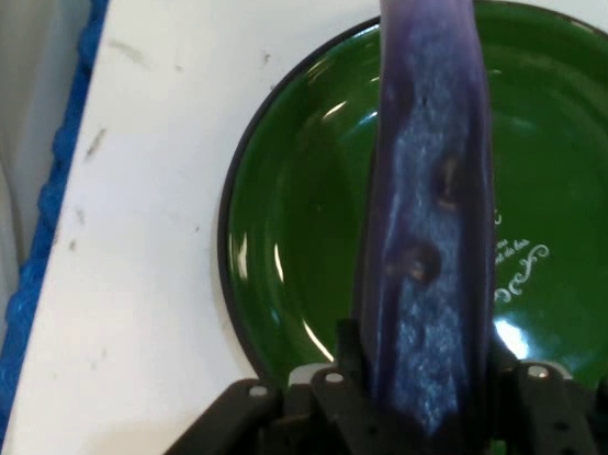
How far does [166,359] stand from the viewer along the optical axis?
1.034 ft

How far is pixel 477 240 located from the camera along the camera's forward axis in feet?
0.513

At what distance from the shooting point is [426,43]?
6.51 inches

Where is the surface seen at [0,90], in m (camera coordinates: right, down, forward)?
(-0.282, -0.128, 0.620)

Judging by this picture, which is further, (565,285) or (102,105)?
(102,105)

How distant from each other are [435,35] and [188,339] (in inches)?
7.95

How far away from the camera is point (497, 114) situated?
0.332 metres

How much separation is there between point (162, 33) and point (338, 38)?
10.3 centimetres

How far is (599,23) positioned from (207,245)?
0.747ft

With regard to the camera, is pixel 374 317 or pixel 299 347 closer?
pixel 374 317

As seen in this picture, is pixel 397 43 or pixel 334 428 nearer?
pixel 334 428

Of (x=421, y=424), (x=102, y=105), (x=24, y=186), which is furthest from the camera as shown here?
(x=24, y=186)

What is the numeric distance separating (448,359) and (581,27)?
0.230 metres

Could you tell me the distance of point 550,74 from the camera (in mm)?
325

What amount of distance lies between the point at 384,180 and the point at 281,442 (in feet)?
0.219

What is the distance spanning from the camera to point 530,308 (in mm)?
308

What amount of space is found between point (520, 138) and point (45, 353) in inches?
9.96

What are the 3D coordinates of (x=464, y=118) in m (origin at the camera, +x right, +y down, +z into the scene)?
(0.039, -0.026, 0.161)

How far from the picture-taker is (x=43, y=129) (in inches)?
26.82

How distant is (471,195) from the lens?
15.8 centimetres

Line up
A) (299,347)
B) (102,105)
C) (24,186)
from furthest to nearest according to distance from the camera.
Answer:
(24,186) → (102,105) → (299,347)

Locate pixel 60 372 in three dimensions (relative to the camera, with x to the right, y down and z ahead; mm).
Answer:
(-117, 70, 317)

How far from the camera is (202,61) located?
1.160ft
